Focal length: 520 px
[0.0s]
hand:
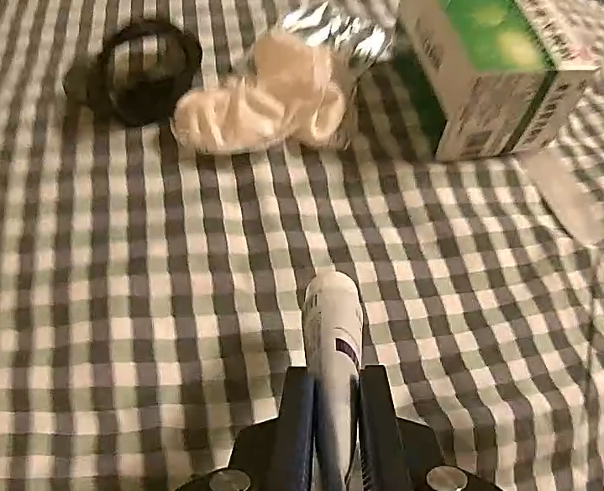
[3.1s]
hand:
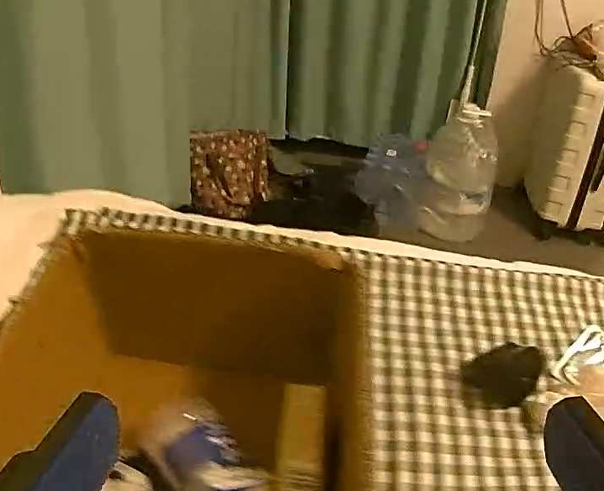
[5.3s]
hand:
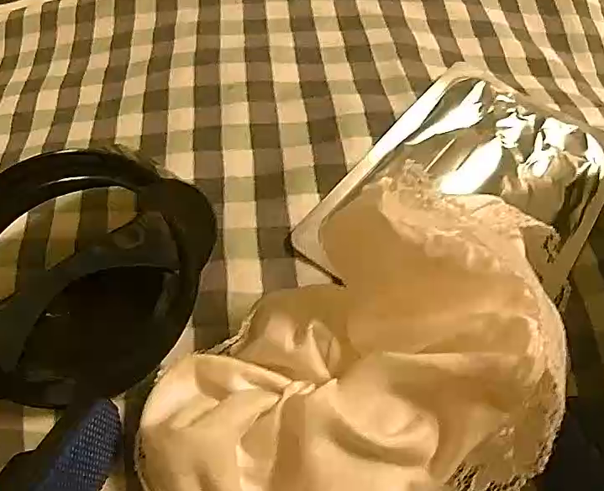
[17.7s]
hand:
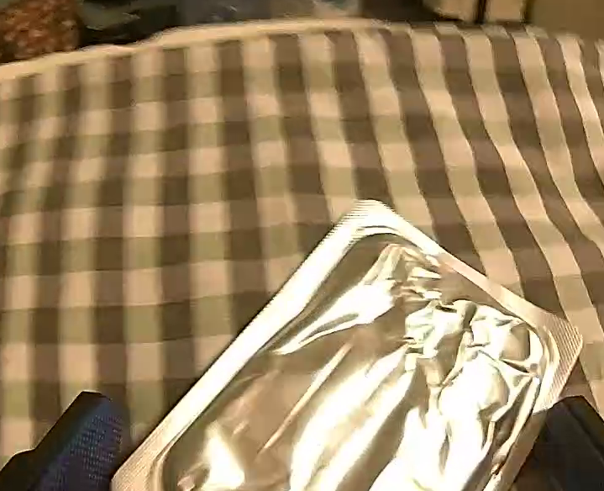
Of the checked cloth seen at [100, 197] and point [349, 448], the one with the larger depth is the checked cloth seen at [100, 197].
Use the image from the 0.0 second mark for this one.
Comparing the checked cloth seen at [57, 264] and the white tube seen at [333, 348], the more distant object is the checked cloth.
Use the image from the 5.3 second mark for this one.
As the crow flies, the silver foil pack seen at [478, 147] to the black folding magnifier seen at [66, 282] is 4.9 in.
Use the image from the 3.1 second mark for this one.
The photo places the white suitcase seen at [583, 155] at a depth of 62.6 in.
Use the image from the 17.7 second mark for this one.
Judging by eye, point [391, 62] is 6.4 in from the camera.
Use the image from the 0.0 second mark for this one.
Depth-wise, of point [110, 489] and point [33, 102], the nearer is point [110, 489].
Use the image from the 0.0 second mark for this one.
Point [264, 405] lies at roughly 7.9 in from the camera.
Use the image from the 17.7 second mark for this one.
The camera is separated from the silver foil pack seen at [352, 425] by 3.9 in.
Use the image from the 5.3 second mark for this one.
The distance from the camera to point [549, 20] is 7.8 in.
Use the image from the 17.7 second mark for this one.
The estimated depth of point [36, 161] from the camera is 5.8 in.
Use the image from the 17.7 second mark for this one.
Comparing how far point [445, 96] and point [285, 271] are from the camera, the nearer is point [285, 271].
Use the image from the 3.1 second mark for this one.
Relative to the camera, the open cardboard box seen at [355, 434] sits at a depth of 10.8 in.
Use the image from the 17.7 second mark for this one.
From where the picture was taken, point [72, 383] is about 4.4 in away.
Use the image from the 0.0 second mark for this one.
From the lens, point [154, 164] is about 10.2 in away.
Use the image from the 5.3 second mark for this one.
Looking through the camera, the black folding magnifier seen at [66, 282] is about 5.2 in away.
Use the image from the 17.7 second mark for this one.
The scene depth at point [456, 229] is 5.2 in.
